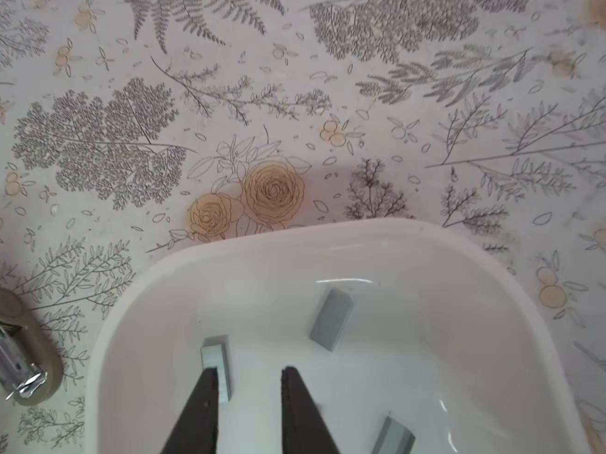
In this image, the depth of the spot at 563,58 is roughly 21.9 centimetres.
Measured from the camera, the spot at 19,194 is 18.2 centimetres away.
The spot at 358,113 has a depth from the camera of 20.5 centimetres.
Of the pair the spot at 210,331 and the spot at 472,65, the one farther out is the spot at 472,65.
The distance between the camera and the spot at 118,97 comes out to 19.9 centimetres.
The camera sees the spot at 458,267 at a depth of 13.3 centimetres.
